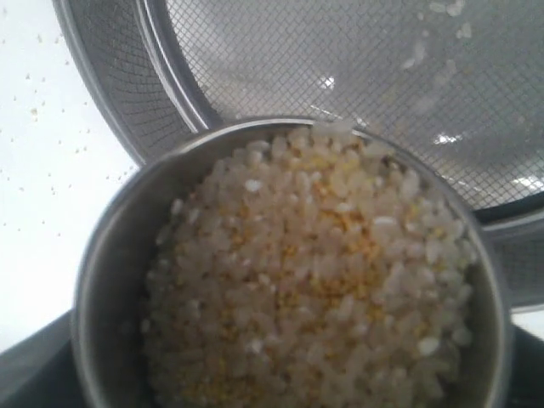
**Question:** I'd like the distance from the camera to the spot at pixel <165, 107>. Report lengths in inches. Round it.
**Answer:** 7 inches

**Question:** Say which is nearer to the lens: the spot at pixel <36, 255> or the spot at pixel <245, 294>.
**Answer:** the spot at pixel <245, 294>

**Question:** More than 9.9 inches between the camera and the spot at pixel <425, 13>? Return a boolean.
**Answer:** false

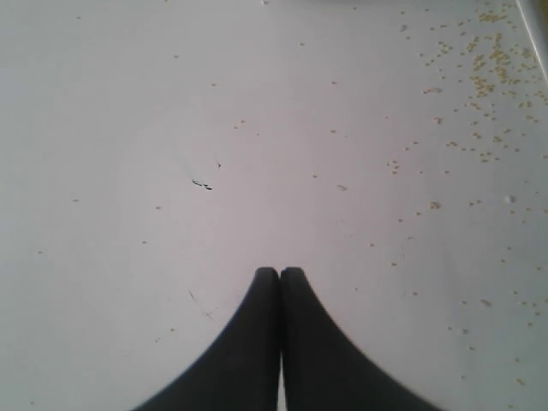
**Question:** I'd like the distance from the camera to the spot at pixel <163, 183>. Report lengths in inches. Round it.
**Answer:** 11 inches

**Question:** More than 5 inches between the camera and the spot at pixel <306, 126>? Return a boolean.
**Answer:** true

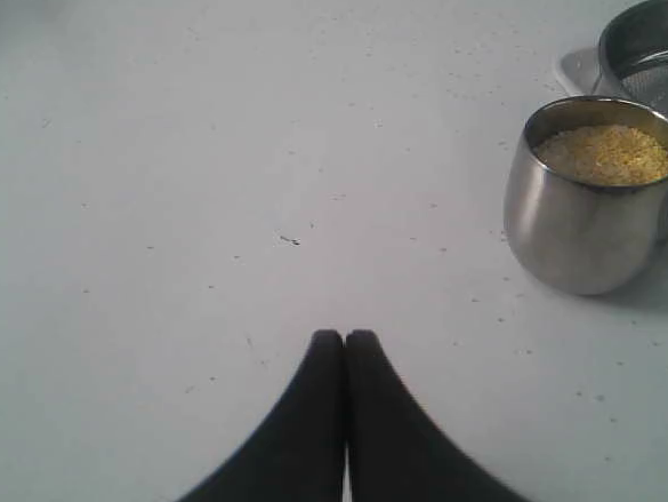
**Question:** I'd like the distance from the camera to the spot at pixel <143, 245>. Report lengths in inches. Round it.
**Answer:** 13 inches

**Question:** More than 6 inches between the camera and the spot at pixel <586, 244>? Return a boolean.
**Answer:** true

